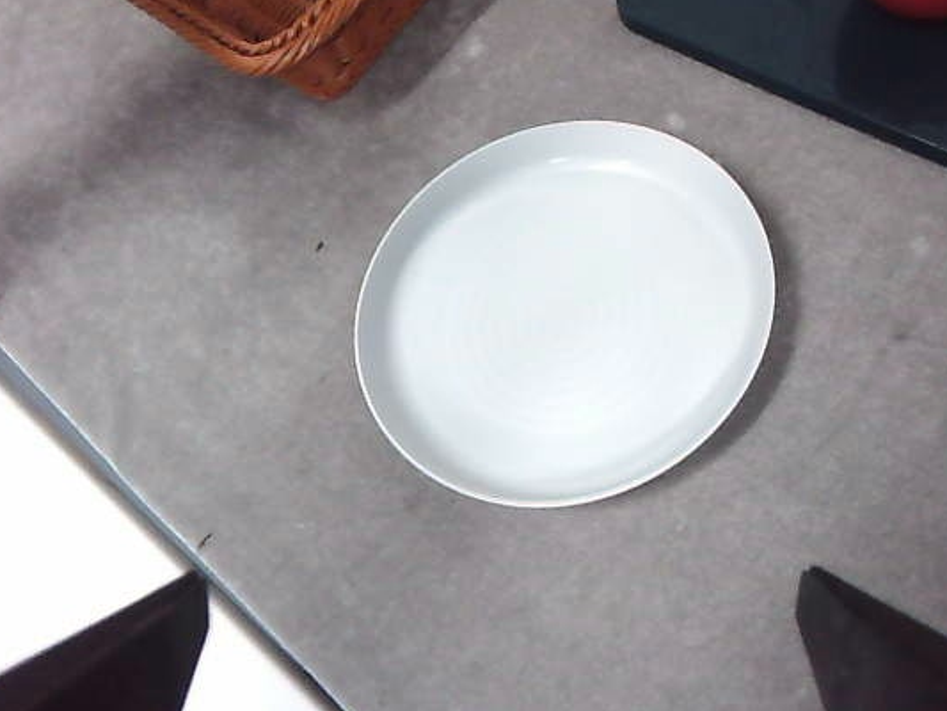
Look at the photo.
The horizontal direction the plate located at (564, 310) must move in the image to reach the tray located at (844, 59) is right.
The vertical direction in the picture that takes the tray located at (844, 59) to the plate located at (564, 310) is down.
